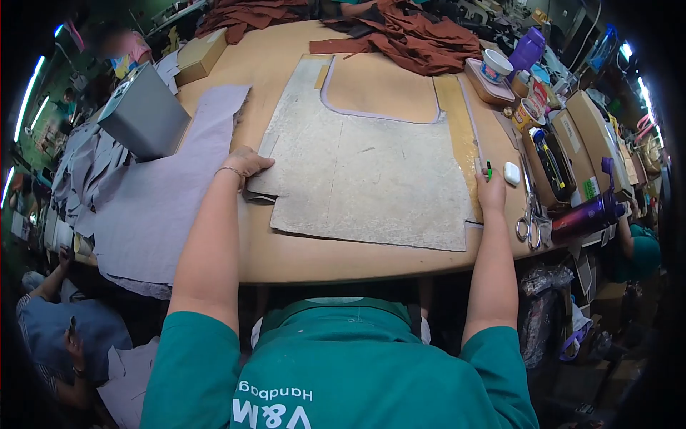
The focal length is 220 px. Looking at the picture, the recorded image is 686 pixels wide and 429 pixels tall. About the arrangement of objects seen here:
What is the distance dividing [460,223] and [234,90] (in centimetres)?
58.7

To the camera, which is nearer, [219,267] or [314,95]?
[219,267]

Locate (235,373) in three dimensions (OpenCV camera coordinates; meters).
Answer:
(-0.094, 0.138, 0.143)

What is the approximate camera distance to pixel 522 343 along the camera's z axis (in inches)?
15.11

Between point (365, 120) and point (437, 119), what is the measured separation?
17.4 cm

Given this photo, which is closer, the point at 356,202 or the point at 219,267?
the point at 219,267

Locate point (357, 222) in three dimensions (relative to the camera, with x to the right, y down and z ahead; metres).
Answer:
(0.027, 0.005, 0.367)

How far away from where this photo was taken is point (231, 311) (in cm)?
22.0

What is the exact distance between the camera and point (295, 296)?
1.308 ft

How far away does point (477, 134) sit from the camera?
0.425 m

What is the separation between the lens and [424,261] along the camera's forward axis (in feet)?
1.134

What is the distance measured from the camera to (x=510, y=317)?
0.760 ft

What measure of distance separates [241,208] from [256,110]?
0.247m

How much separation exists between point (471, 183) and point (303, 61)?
0.531 m

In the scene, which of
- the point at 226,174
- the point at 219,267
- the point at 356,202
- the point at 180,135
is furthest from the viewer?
the point at 180,135

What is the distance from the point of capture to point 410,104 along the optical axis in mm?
445

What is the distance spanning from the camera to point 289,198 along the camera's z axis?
372mm

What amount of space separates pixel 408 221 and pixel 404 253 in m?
0.057

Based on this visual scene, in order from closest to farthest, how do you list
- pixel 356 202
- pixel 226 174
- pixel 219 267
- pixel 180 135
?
pixel 219 267
pixel 226 174
pixel 356 202
pixel 180 135

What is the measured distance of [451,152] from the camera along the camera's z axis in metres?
0.410

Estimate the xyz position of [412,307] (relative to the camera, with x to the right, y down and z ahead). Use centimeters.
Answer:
(14.6, 18.2, 41.0)

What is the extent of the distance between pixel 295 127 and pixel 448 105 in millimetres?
375
